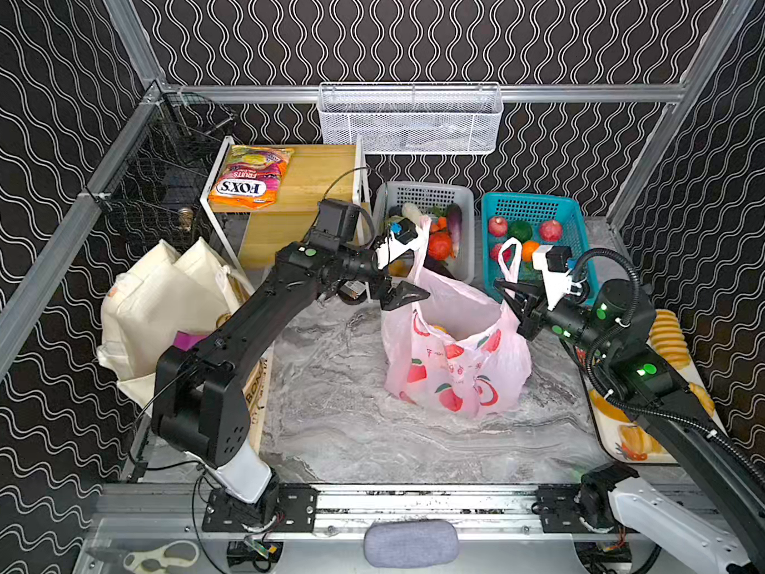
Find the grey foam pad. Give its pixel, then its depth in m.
(406, 543), 0.702 m
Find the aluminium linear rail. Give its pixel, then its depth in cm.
(344, 511), 77.0 cm
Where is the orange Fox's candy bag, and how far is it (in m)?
(249, 176), 0.795 m
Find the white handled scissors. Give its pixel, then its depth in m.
(157, 559), 0.705 m
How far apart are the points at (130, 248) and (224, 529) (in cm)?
57.0
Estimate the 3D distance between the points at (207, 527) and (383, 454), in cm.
33.6
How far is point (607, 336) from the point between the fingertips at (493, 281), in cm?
20.0
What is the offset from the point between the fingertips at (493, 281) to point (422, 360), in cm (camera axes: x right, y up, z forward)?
-11.4, -15.4, 8.8
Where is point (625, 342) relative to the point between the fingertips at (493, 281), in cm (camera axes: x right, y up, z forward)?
13.3, -7.2, -15.9
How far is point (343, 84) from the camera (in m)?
0.966
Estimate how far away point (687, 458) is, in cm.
48.3
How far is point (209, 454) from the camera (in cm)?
45.2
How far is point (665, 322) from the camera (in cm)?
96.7
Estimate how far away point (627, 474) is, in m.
0.661
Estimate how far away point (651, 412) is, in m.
0.508
